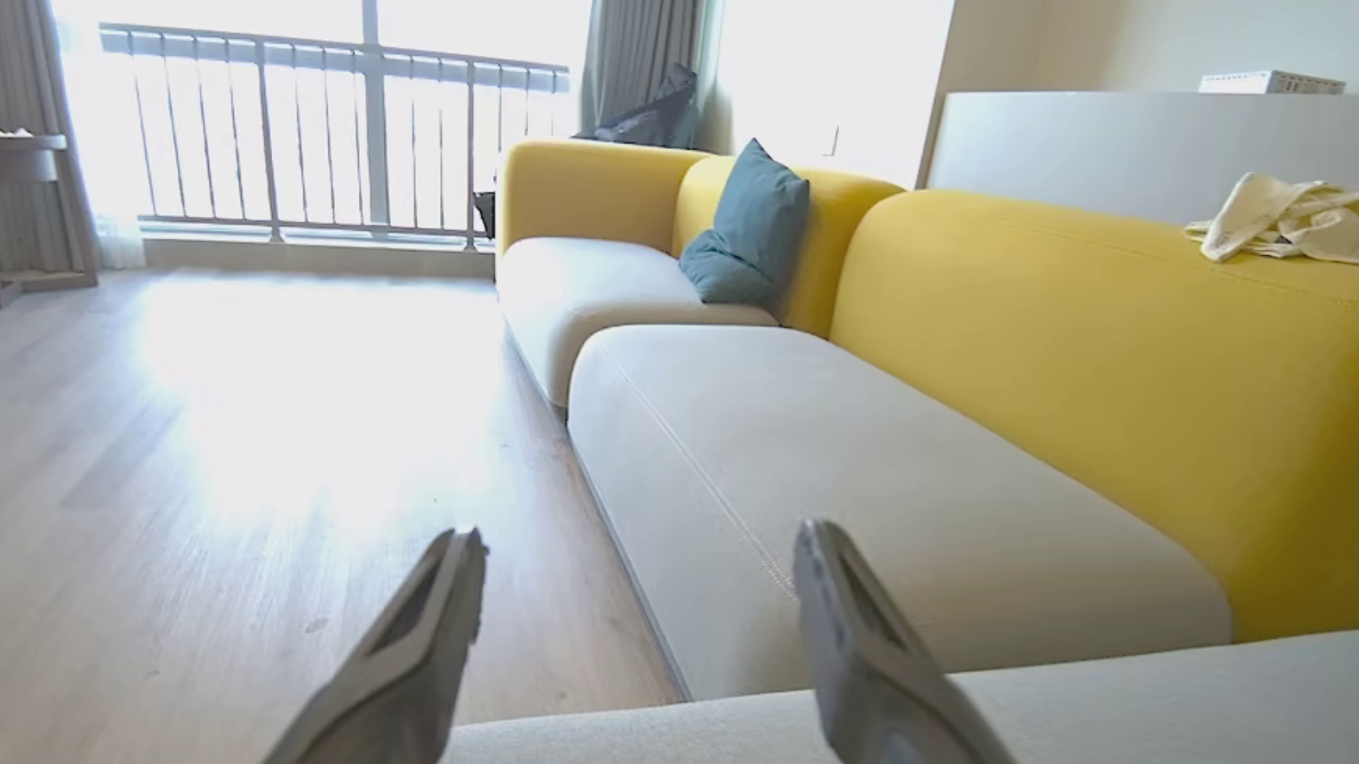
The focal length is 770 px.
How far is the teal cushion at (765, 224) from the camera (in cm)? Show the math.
Physical span ≈ 32.7 cm
Edge pixels: (719, 304), (795, 173)
Apparent span = sqrt((795 - 719)^2 + (304 - 173)^2) = 151 px
Distance = focal length * physical span / apparent span = 770 * 32.7 / 151 = 166.7 cm
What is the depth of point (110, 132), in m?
2.97
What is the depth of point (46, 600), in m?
1.15
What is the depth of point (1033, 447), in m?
1.09
